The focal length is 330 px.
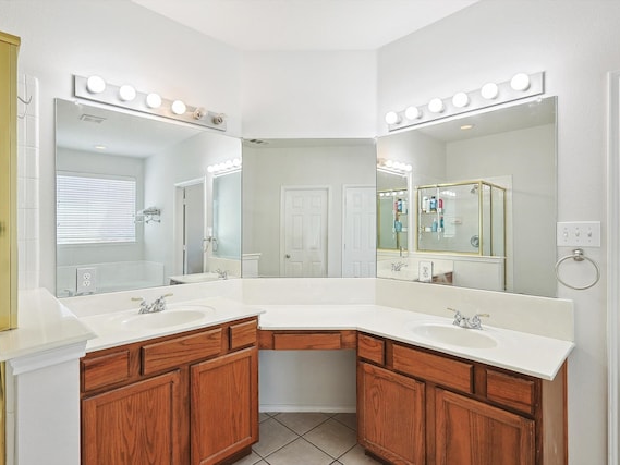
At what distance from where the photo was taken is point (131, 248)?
6.45 ft

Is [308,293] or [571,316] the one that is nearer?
[571,316]

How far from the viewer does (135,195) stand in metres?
2.00

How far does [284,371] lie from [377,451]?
86 centimetres

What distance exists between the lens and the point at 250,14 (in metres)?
2.10

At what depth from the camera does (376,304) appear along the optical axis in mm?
2443

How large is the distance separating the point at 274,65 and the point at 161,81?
84cm

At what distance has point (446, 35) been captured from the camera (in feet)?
6.99

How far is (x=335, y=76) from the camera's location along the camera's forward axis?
97.4 inches

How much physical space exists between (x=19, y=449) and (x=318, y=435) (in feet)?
5.95

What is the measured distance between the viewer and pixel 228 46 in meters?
2.44

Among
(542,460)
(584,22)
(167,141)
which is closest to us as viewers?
(542,460)

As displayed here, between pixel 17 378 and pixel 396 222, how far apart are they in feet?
6.79

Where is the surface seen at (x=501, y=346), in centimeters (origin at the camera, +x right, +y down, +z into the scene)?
(93, 55, 161)

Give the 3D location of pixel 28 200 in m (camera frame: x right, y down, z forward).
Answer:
(-1.41, -0.16, 1.62)

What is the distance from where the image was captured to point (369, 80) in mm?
2464

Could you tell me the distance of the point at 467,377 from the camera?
4.98 feet

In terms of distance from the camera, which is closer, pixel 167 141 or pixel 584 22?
pixel 584 22

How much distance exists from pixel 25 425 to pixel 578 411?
7.25 ft

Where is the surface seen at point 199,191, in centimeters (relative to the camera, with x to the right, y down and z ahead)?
(-77, -29, 227)

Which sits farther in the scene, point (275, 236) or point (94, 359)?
point (275, 236)

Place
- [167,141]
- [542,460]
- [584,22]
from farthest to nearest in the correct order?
[167,141]
[584,22]
[542,460]

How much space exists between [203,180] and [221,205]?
0.22m
